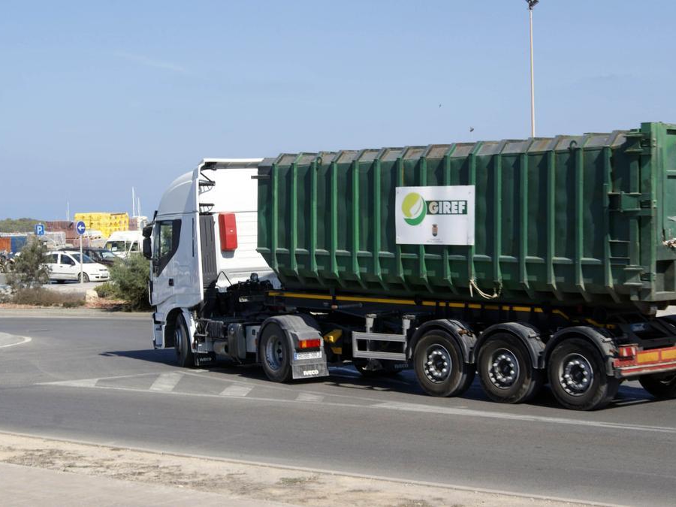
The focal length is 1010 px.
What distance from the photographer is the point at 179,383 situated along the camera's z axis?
51.9 ft

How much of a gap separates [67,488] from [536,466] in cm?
413

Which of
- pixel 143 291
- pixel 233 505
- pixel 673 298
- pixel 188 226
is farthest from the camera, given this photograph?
pixel 143 291

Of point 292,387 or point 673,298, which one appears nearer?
point 673,298

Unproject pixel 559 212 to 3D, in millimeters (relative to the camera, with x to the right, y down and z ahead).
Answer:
(2698, -504, 12356)

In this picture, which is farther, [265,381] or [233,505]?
[265,381]

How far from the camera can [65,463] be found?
30.6 feet

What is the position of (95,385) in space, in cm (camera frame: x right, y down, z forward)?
(-379, 207, 1564)

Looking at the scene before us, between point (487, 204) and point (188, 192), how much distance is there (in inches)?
250

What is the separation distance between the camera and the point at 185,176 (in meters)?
17.8

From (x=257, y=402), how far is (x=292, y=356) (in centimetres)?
157

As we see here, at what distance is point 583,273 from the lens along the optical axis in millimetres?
12104

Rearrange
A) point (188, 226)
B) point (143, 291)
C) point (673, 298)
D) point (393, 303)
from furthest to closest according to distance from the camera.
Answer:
point (143, 291)
point (188, 226)
point (393, 303)
point (673, 298)

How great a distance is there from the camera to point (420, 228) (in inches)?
546

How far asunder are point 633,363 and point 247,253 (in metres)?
7.69

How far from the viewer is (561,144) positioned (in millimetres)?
12349

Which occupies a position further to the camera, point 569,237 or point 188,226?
point 188,226

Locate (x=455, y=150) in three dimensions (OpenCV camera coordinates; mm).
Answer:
(1579, -1383, 13569)

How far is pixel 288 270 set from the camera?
52.2 ft

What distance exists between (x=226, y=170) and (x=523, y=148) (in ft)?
20.9

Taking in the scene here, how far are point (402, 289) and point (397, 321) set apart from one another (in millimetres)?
505

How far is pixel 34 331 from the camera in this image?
1065 inches

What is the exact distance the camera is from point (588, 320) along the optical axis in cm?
1261
